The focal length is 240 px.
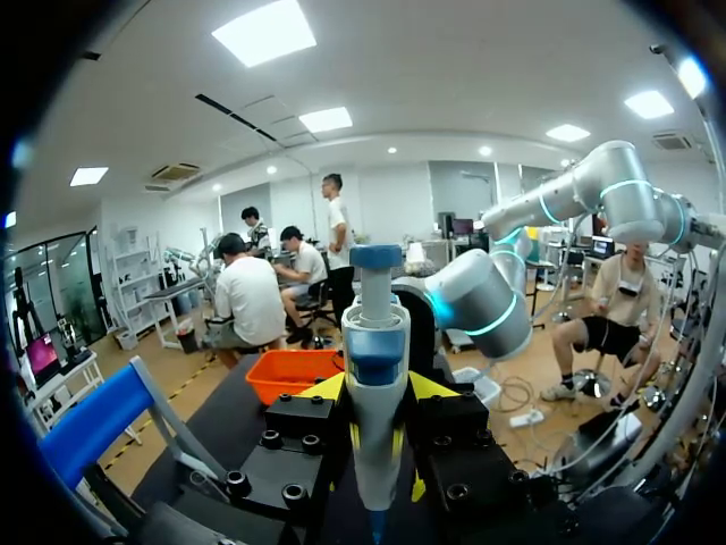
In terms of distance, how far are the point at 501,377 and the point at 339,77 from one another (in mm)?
2940

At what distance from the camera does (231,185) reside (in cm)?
450.6

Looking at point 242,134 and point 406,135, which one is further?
point 406,135

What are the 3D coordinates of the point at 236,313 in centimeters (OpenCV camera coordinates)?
(-87.6, 19.4, 134.8)

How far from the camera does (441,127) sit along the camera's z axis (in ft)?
9.936

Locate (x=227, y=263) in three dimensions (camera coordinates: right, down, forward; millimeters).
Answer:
(-1028, -137, 1462)

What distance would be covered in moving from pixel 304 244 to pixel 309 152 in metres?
1.940

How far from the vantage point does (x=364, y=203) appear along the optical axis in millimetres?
5056

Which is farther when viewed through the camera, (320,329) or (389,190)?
(389,190)

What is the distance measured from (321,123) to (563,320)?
3.894m

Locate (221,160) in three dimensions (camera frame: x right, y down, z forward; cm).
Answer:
(-255.2, -205.8, 305.2)

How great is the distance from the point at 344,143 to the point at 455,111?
5.857ft

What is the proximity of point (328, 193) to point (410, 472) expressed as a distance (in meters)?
2.337

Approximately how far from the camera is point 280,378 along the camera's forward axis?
632 millimetres

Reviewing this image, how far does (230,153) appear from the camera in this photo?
2915mm

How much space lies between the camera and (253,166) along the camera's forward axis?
11.774 ft

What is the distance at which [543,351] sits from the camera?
1.749m

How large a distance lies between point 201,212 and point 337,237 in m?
5.110

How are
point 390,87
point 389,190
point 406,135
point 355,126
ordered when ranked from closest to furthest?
1. point 390,87
2. point 355,126
3. point 406,135
4. point 389,190

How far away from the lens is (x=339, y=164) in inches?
182.40

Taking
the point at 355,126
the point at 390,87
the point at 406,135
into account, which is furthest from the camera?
the point at 406,135

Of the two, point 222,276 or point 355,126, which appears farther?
point 355,126

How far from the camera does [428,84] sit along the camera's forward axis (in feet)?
5.920
